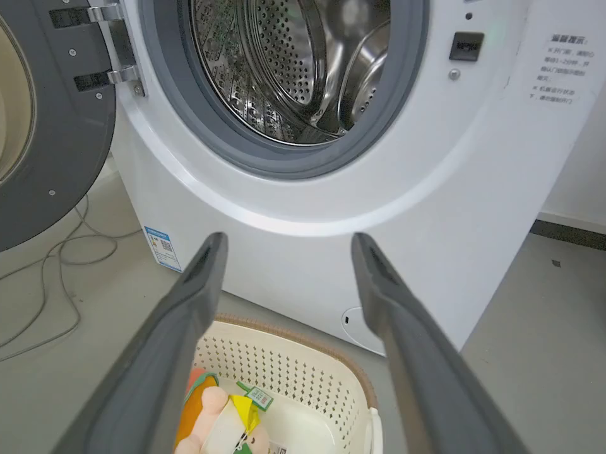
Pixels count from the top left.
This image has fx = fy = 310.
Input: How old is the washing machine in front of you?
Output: I can't tell the washing machine's age from this photo.
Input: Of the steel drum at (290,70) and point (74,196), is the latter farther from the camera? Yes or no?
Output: no
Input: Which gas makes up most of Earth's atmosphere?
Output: Nitrogen
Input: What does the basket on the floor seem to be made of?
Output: Plastic
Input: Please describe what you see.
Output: An open white front-loading washing machine stands on a grey floor, with a pale perforated basket holding a colourful soft toy below it and two gripper fingers in the foreground.
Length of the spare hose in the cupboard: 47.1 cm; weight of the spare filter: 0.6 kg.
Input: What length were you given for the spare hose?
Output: 47.1 cm
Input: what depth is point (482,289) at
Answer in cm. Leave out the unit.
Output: 36.4
